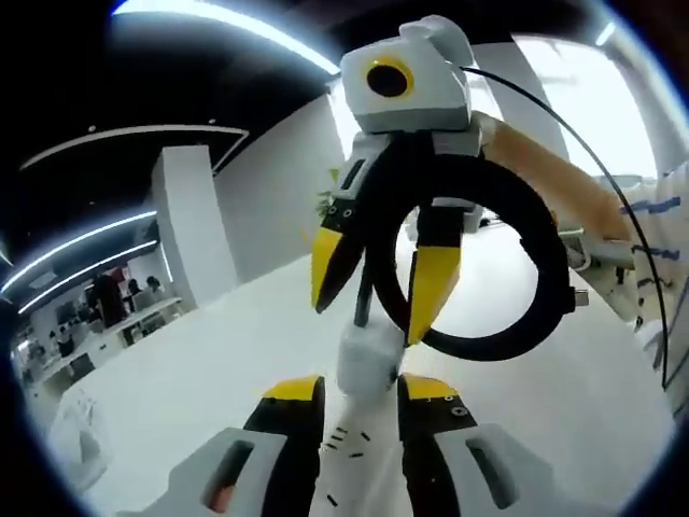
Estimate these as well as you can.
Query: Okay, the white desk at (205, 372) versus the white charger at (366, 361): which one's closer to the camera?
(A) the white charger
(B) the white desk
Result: A
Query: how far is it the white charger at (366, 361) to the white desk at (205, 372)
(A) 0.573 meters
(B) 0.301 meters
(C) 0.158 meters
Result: B
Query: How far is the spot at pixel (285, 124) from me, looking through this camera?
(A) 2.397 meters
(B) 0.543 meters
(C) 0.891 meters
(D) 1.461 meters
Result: A
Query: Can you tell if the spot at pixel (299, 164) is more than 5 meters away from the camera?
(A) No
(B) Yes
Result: A
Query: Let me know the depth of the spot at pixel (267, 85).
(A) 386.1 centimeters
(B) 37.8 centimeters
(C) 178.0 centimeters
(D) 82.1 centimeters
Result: C
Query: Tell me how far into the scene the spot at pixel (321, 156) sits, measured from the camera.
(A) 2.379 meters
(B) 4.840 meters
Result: A
